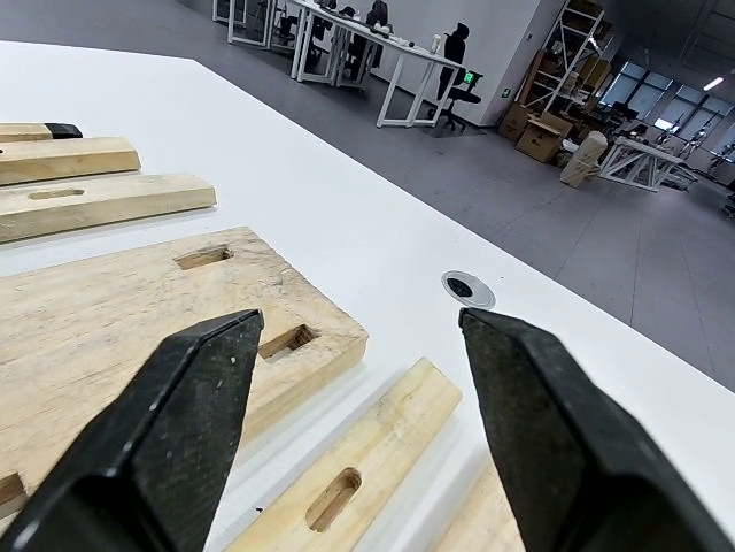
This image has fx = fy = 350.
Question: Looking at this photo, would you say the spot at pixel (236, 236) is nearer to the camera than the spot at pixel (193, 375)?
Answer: no

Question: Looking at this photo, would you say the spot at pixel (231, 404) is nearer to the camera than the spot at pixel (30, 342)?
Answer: yes

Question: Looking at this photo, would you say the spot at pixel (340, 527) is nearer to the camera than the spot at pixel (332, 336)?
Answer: yes

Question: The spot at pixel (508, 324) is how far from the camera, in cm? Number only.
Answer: 8.0

